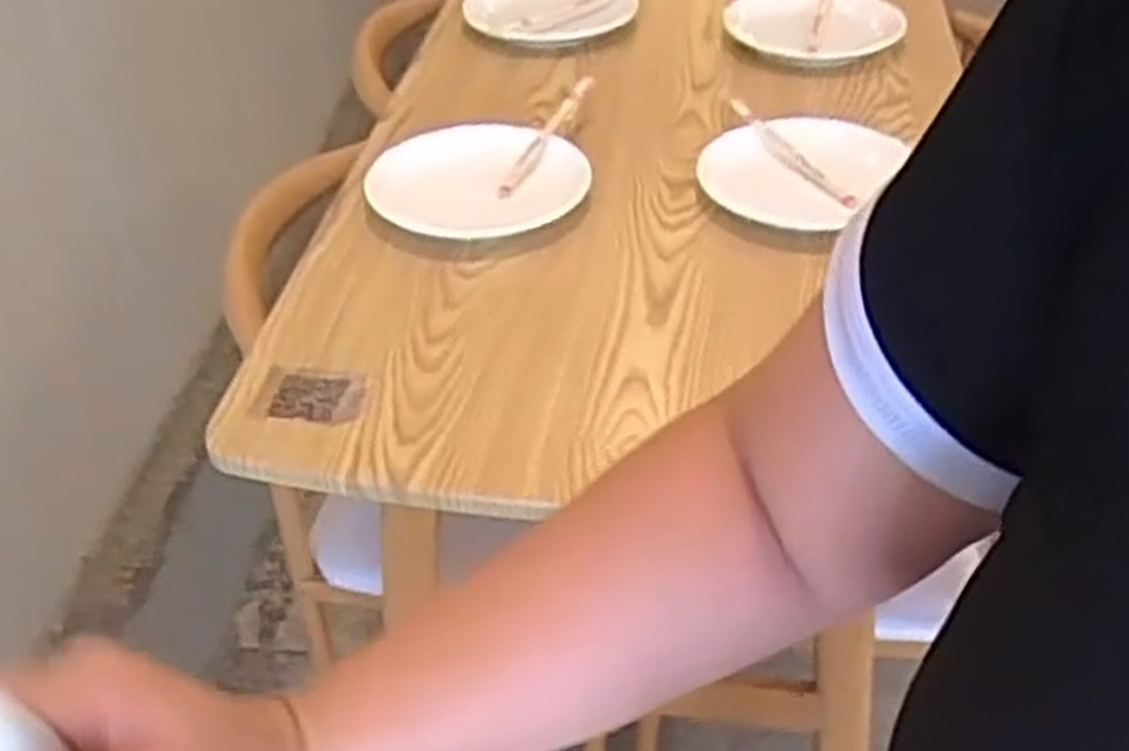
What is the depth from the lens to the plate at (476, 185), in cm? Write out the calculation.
Edges: (363, 185), (592, 185)
Physical span across the line of sight ≈ 20.5 cm
Span in the image = 592 - 363 = 229 px
Focal length ≈ 1120 px
Depth = focal length × physical span / span in the image = 1120 × 20.5 / 229 = 100.3 cm
